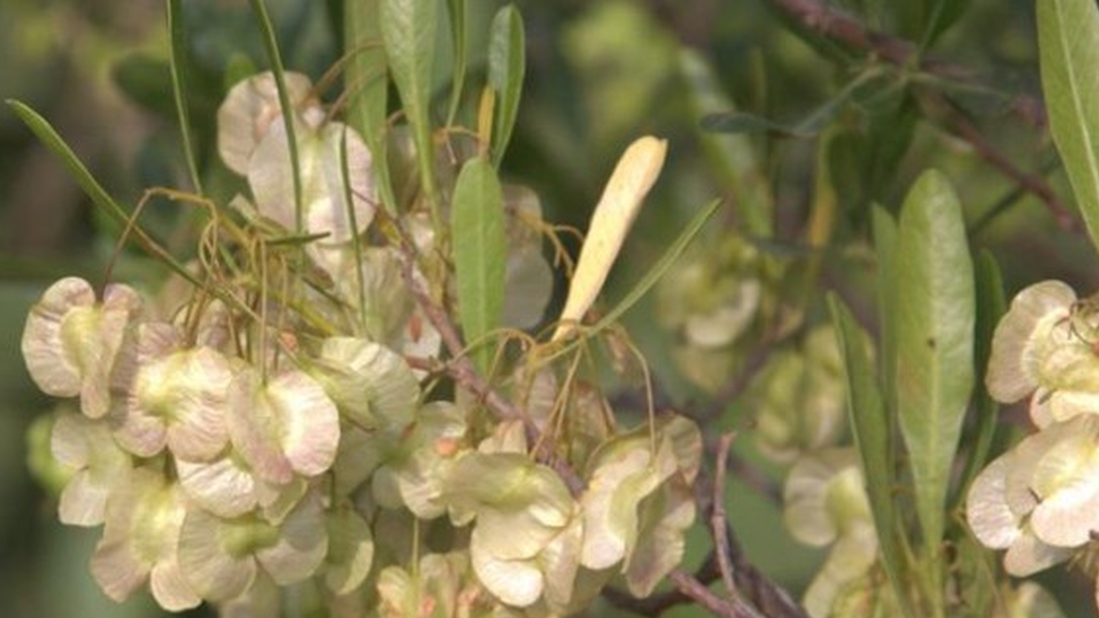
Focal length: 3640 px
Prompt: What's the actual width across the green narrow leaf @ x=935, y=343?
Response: 1.2 centimetres.

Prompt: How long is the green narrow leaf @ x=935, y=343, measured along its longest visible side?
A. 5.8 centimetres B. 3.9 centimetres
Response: A. 5.8 centimetres

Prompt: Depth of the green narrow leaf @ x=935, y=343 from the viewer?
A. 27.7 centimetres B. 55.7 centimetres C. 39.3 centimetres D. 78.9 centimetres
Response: B. 55.7 centimetres

